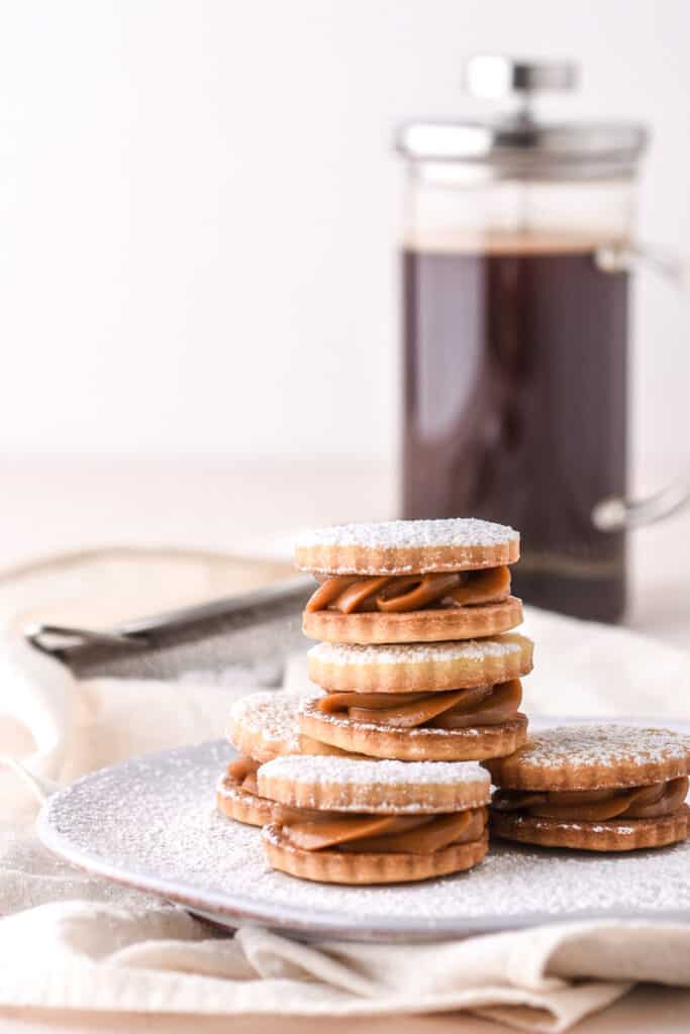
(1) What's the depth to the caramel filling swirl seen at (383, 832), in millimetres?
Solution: 624 millimetres
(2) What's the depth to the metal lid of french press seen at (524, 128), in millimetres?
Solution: 984 millimetres
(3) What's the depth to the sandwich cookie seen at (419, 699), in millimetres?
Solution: 648 millimetres
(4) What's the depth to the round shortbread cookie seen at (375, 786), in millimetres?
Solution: 614 millimetres
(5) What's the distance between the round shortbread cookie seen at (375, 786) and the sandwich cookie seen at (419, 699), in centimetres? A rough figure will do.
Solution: 4 centimetres
